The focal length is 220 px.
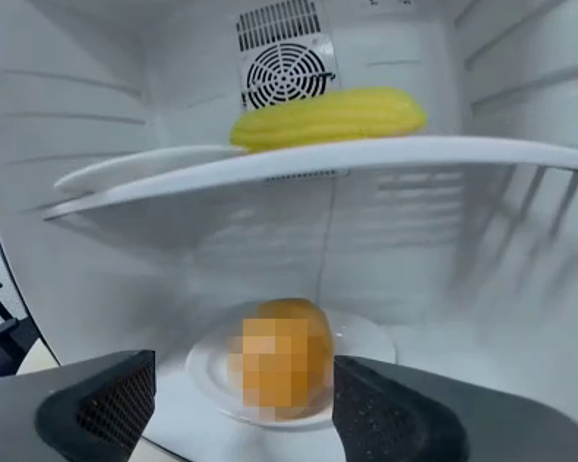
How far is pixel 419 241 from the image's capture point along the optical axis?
22.5cm

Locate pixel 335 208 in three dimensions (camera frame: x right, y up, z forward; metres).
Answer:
(0.050, 0.024, 0.237)

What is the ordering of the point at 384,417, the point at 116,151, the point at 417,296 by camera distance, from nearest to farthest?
the point at 384,417 < the point at 116,151 < the point at 417,296

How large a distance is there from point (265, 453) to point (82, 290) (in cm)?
19.9

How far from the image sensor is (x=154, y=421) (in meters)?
0.114

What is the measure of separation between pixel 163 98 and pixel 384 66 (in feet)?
0.820

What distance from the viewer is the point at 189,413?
124mm

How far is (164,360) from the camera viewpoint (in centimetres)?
17.0

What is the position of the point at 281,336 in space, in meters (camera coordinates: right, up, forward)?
(-0.003, -0.064, 0.126)

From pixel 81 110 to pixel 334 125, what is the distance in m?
0.224

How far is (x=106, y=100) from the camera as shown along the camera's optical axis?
0.166m

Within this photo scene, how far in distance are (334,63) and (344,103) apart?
10.7 cm

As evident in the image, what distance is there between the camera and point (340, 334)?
7.45 inches

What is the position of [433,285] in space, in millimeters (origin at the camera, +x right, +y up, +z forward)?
(162, -57, 228)

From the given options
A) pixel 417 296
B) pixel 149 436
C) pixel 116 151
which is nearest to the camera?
pixel 149 436

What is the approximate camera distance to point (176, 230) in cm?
27.1

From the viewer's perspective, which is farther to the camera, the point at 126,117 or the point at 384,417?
the point at 126,117

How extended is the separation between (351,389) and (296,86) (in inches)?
9.25

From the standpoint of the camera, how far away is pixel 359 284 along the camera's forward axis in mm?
250

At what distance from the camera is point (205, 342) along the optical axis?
7.05 inches

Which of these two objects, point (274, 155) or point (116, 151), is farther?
point (116, 151)

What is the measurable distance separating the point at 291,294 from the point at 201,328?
11.7 cm

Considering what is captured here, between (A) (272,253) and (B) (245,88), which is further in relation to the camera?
(A) (272,253)
